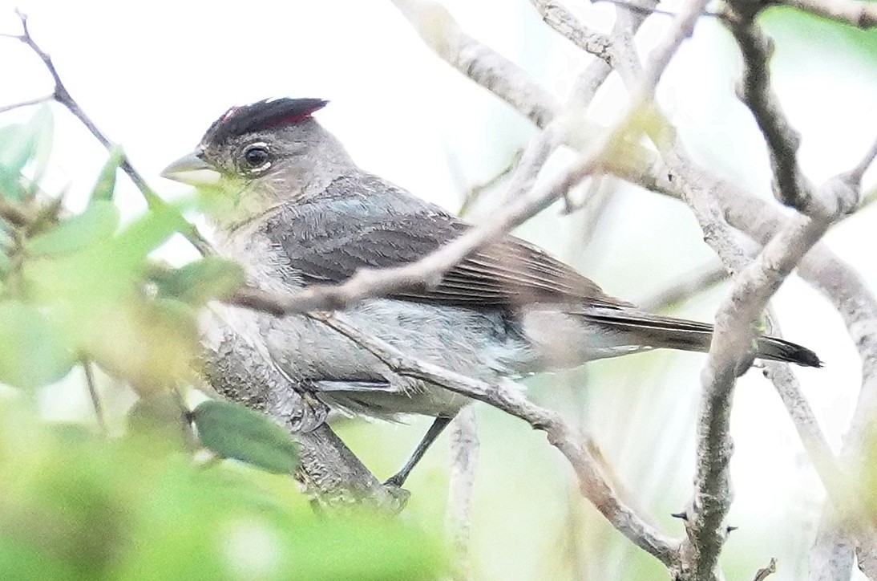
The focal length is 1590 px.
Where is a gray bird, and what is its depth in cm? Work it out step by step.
Pixel: (389, 225)
Edges: (167, 177), (814, 362)
Size in pixels = sqrt((814 - 167)^2 + (362 - 177)^2) = 673 px
Real size: about 13.3 cm
Depth = focal length * real size / size in pixels = 1590 * 13.3 / 673 = 31.4 cm
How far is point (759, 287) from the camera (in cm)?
18.6
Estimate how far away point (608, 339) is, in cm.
30.3
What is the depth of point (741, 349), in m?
0.193
